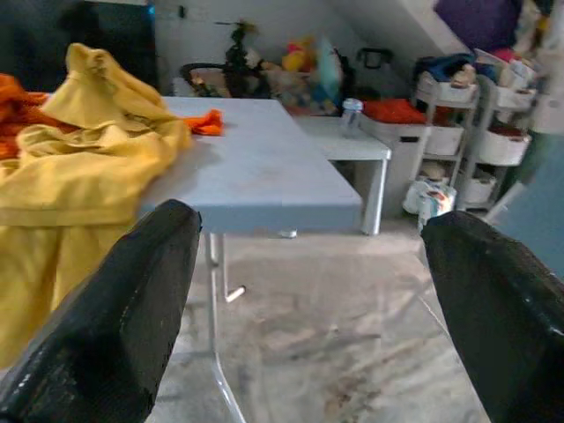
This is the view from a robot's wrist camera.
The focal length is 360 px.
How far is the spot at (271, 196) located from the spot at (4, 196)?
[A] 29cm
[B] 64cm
[A]
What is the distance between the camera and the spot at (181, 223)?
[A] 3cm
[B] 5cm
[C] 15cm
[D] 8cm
[D]
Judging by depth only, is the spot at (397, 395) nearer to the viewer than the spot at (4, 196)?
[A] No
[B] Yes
[A]
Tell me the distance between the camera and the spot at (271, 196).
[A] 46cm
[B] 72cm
[A]
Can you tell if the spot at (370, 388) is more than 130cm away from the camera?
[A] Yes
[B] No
[B]
